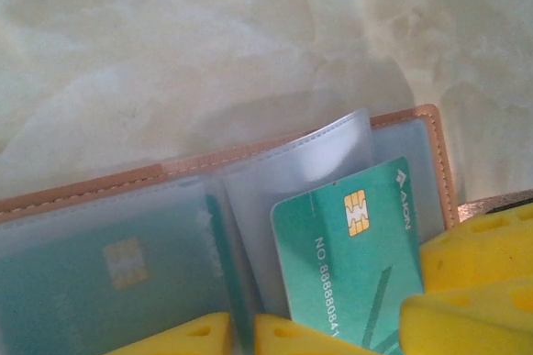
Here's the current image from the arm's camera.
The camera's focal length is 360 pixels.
The separation between the fingertips and the teal credit card located at (348, 235) measures 3.7 cm.
To be in line with the wallet located at (74, 271), the fingertips should slide 3.6 cm left.
